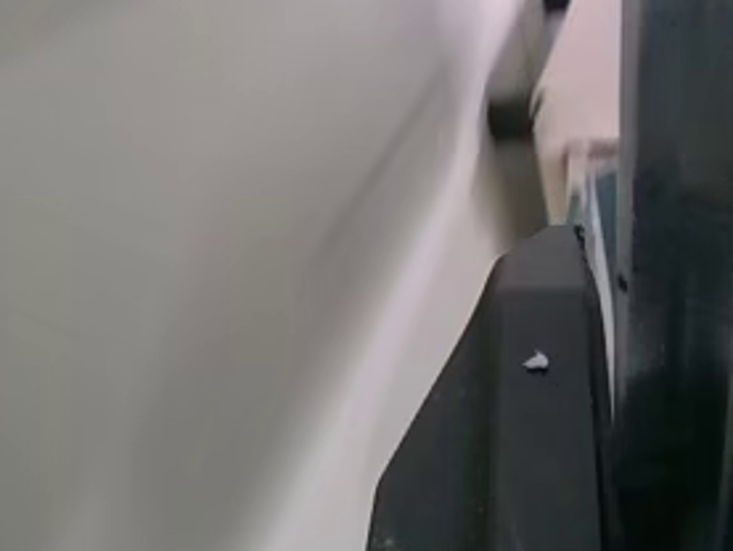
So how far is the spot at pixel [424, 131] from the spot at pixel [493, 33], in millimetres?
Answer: 95 mm
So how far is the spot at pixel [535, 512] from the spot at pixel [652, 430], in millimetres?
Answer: 9 mm
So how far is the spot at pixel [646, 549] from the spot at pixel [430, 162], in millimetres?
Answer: 247 mm
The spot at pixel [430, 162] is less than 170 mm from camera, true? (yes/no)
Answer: No
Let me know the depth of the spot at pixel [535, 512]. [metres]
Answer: 0.065 m
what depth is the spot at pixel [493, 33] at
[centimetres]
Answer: 37.7 cm
